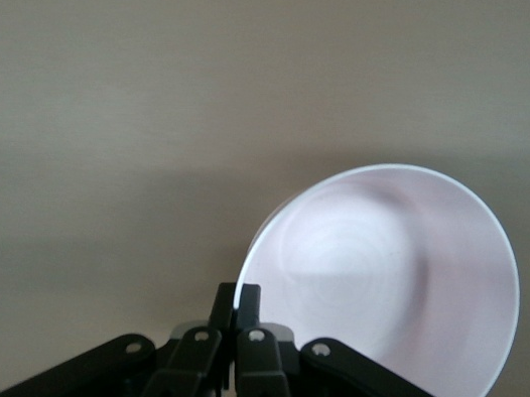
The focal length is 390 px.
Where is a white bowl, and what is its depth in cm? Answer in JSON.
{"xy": [388, 261], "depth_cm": 18.0}
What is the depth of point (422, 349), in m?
0.165
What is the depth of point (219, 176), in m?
0.288
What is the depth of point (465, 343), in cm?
15.2
